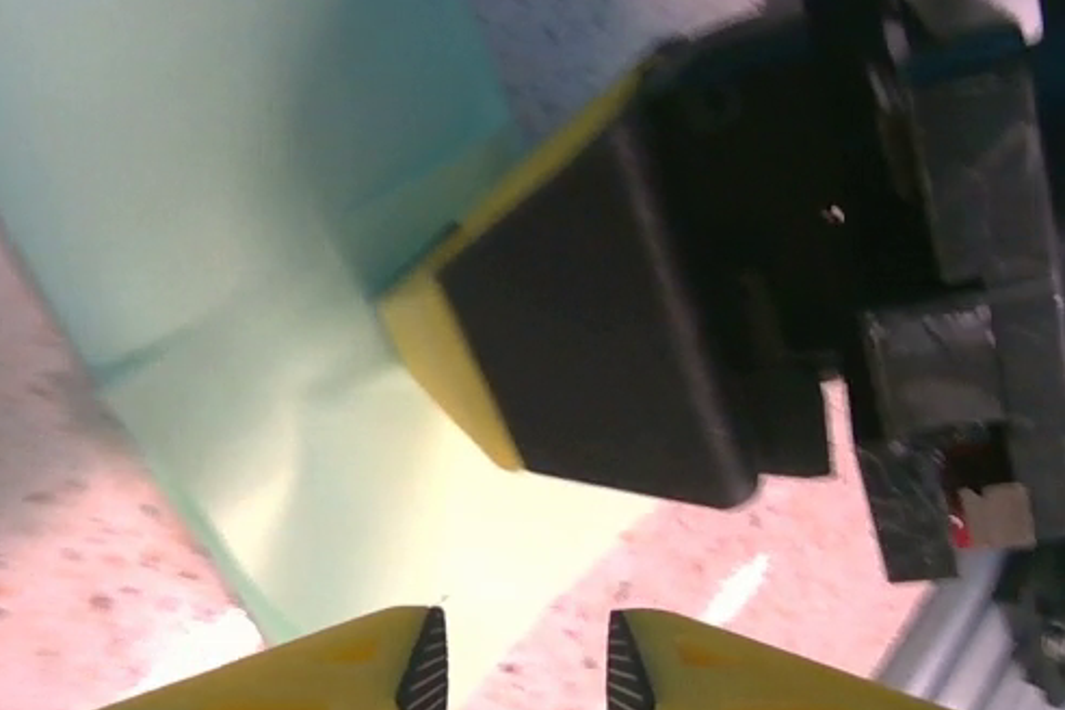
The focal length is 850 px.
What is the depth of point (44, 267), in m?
0.127
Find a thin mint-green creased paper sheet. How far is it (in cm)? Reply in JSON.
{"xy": [185, 37], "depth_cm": 13.8}
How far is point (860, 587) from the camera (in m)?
0.255
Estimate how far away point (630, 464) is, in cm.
12.4
